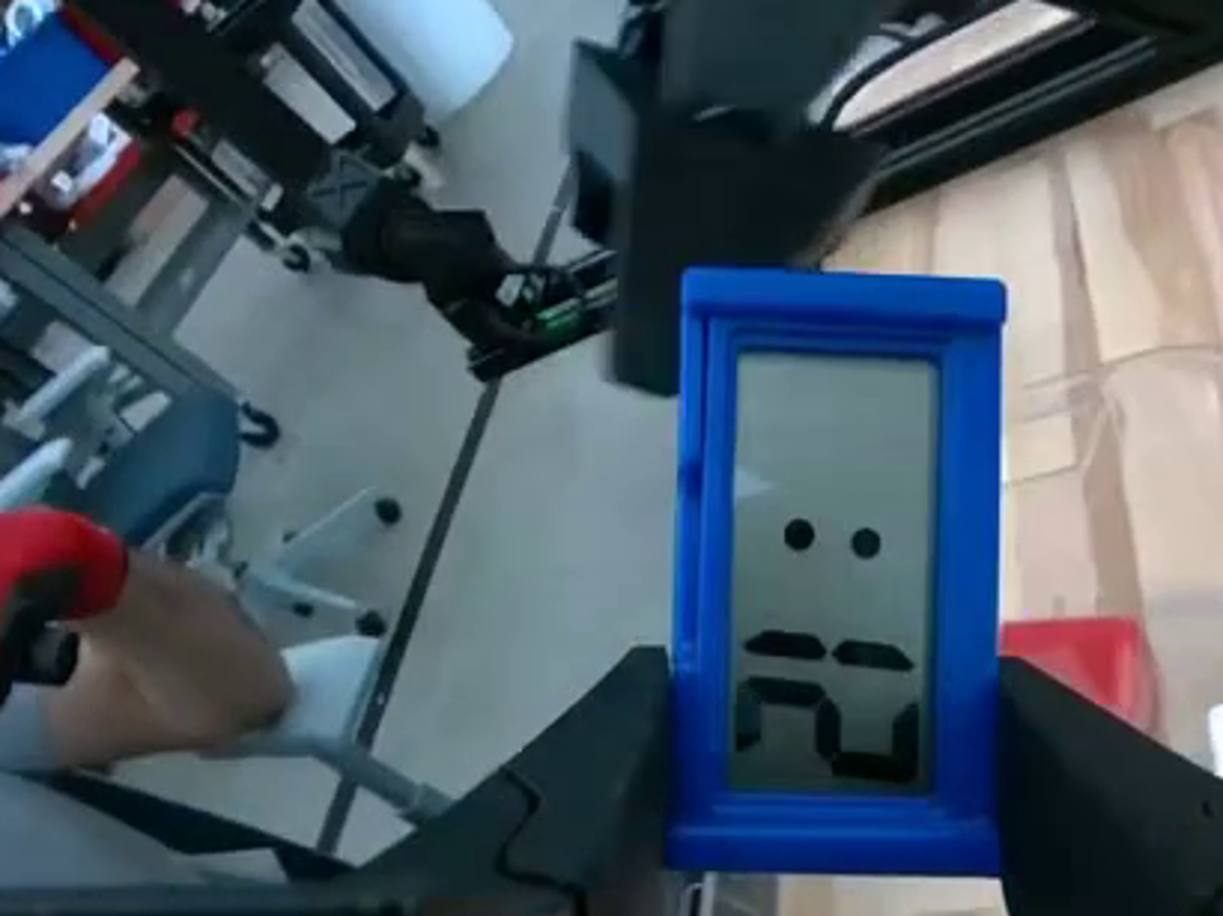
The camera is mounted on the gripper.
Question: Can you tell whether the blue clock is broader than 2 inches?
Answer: No.

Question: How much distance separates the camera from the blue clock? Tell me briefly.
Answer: The camera is 3.9 inches from the blue clock.

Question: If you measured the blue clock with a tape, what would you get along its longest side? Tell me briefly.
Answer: It's about 2.3 inches long.

